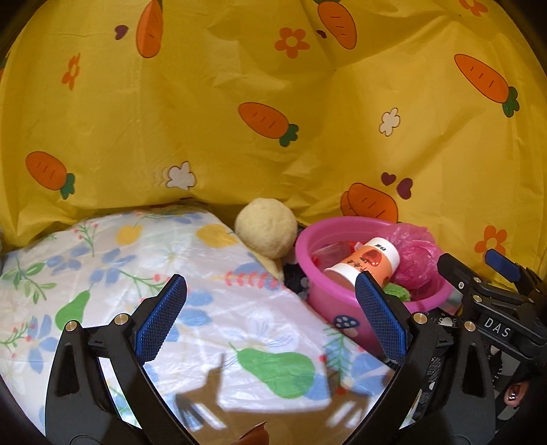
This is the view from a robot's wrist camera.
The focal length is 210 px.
> checking depth order, point (104,246) or point (240,45) nearer the camera?
point (104,246)
> checking depth order, point (176,282) or point (344,157) nearer the camera?
point (176,282)
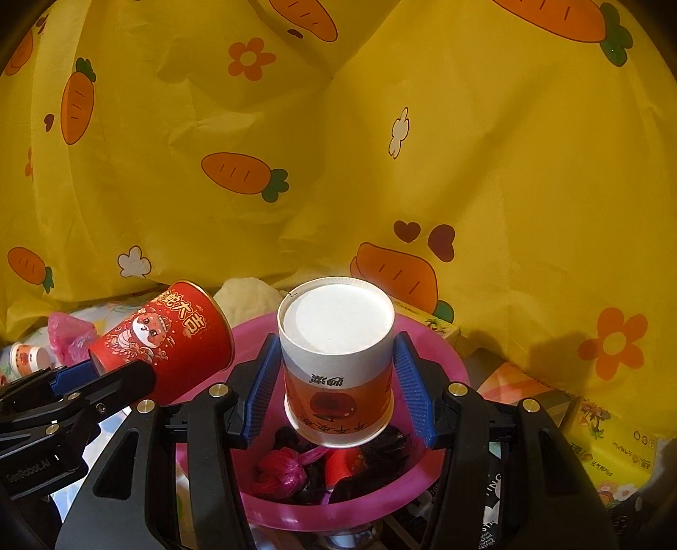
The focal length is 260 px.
> checking depth order, point (492,189) or point (331,53) nearer the camera?
point (492,189)
> checking depth order, point (357,181) or point (498,311) nearer the camera?
point (498,311)
